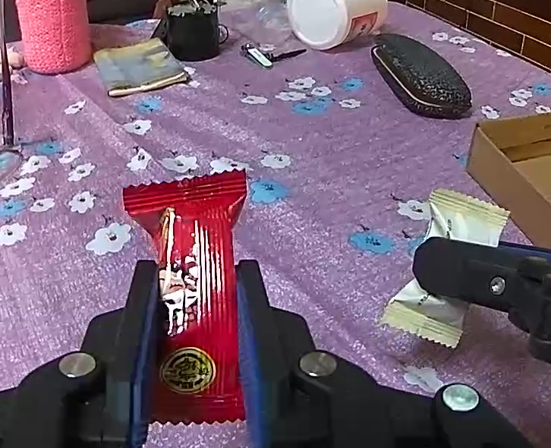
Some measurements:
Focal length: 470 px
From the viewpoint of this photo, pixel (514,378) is 19.5 cm away.
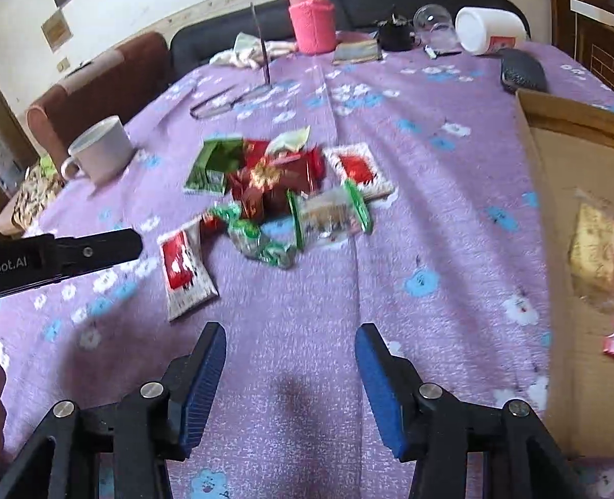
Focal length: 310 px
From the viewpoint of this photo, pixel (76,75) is 96.9 cm away.
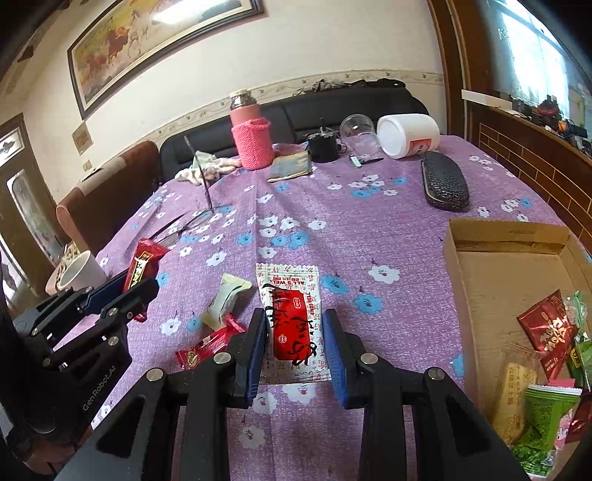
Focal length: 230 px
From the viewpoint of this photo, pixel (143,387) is 5.5 cm away.
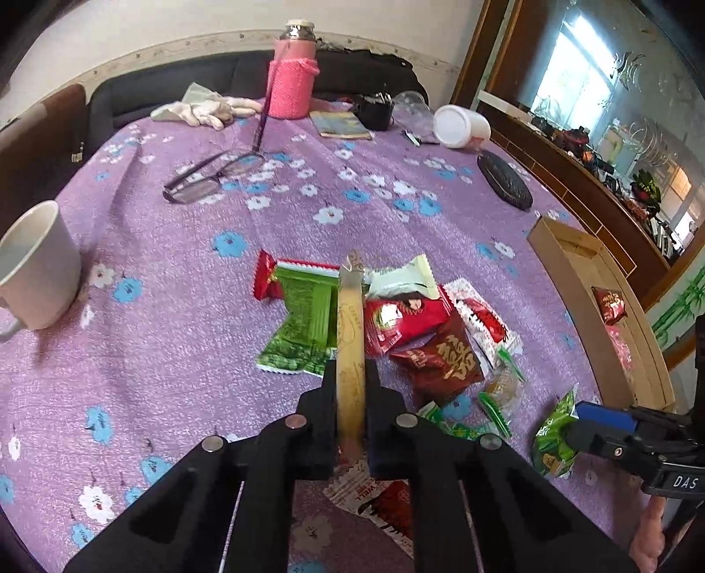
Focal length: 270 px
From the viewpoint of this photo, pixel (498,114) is 97.7 cm away.
